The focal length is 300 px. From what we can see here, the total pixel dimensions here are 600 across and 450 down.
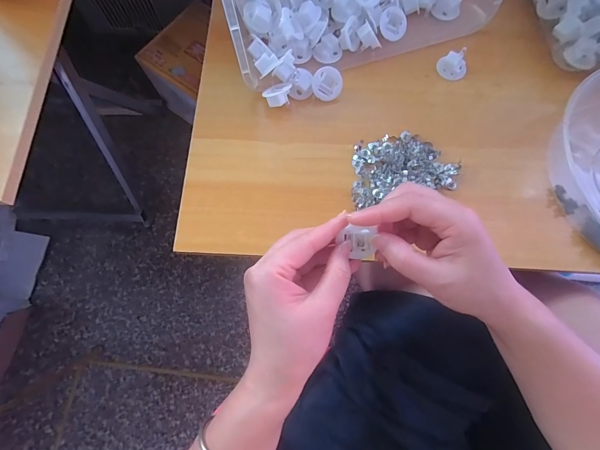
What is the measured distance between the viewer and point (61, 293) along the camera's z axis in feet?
2.595

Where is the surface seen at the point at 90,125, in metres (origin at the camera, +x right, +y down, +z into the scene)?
(-0.439, -0.207, 0.628)

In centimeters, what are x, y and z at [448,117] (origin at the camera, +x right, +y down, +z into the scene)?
(16.6, -12.0, 33.7)

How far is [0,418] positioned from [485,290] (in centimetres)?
106.0

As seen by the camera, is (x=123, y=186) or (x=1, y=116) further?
(x=123, y=186)

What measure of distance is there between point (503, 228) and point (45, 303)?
3.322 feet

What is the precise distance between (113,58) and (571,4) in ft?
3.946

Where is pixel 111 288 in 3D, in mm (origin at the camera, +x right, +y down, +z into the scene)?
(-495, 165, 790)

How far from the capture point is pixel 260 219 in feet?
0.977

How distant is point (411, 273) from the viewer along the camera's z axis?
0.669 ft

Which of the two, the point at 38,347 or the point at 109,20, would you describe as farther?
the point at 109,20

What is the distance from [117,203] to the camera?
90.6 centimetres

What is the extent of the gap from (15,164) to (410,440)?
0.442m

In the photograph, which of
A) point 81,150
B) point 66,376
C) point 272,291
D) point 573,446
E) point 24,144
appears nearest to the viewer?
point 272,291

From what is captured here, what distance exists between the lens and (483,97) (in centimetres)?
34.6

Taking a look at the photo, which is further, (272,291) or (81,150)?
(81,150)

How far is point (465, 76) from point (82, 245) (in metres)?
0.960

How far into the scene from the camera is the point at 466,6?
14.96 inches

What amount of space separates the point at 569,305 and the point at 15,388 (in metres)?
1.094

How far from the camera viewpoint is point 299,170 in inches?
12.27

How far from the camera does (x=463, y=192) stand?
1.013ft

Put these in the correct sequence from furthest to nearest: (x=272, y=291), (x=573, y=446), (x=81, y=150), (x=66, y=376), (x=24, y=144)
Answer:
1. (x=81, y=150)
2. (x=66, y=376)
3. (x=24, y=144)
4. (x=573, y=446)
5. (x=272, y=291)

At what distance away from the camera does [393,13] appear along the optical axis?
352 mm
